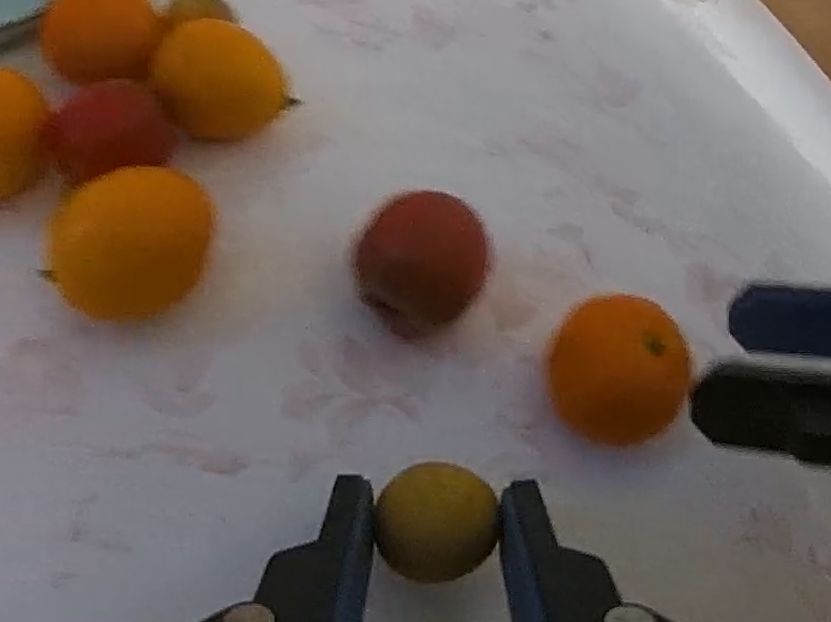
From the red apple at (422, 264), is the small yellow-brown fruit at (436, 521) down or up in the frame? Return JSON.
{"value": "down"}

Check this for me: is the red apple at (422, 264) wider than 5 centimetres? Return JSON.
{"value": false}

